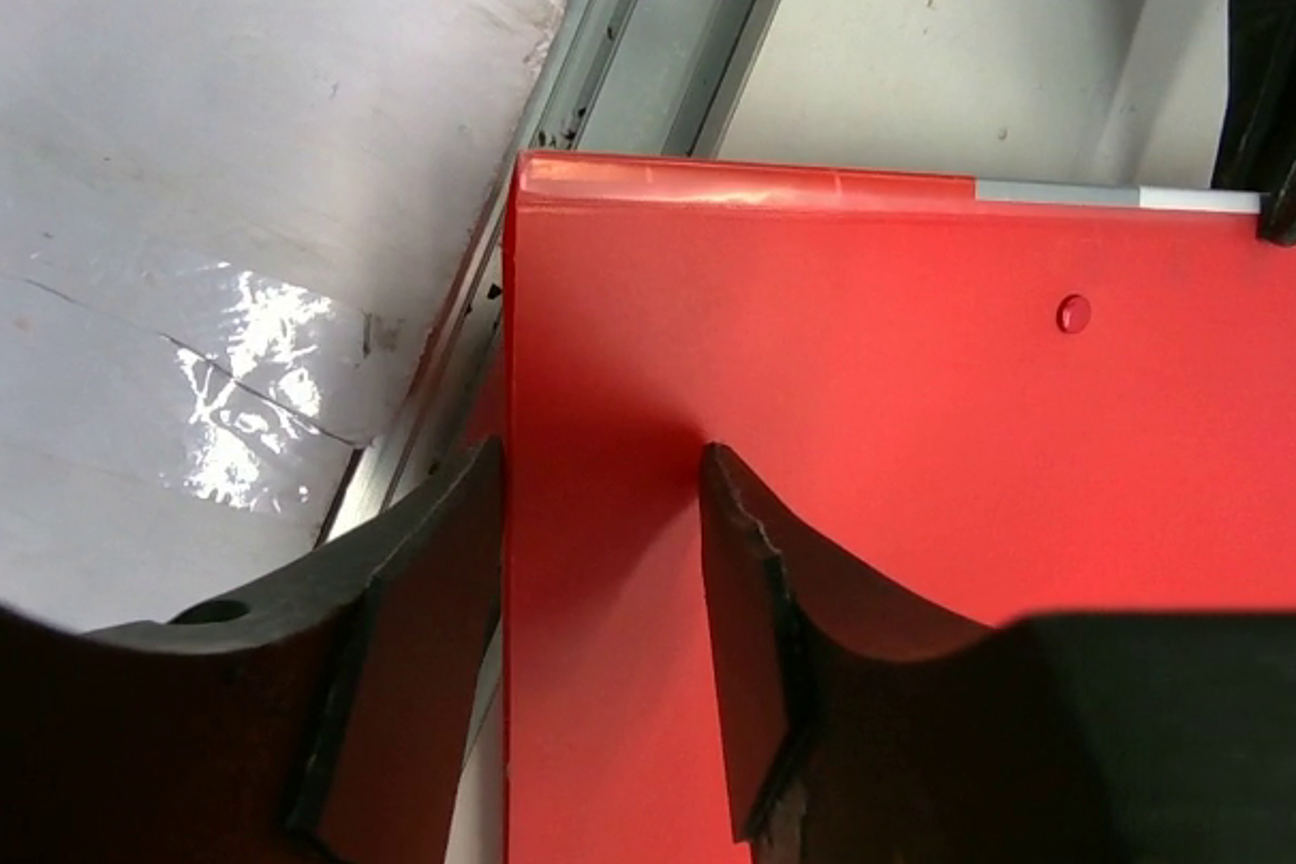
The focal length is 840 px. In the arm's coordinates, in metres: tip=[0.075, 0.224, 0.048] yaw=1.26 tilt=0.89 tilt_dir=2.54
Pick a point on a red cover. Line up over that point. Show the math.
Red cover: pixel (854, 328)
Spot straight below the gripper: (598, 458)
Offset right in the picture ≈ 0.048 m
Offset up in the picture ≈ 0.024 m
Picture right, in the arm's axes = (cos(yaw), sin(yaw)) = (cos(1.26), sin(1.26)) = (0.306, 0.952)
Picture up, in the arm's axes = (-sin(yaw), cos(yaw)) = (-0.952, 0.306)
Move = offset right × picture right + offset up × picture up = 0.048 × (0.306, 0.952) + 0.024 × (-0.952, 0.306) = (-0.008, 0.053) m
New position = tip + move = (0.075, 0.224) + (-0.008, 0.053) = (0.067, 0.277) m
Length of the move = √((-0.008)² + 0.053²) = 0.054 m
Lined up to begin with (within 0.02 m)? 0.054 ≥ 0.02, so no
